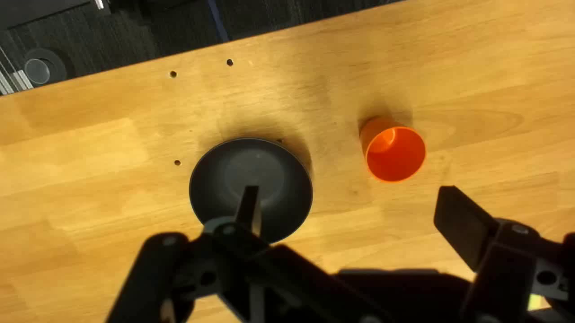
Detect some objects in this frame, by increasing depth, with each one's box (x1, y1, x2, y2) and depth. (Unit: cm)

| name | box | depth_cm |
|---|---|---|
| orange cup | [360, 117, 426, 183] | 48.2 |
| black bowl | [189, 138, 313, 243] | 51.7 |

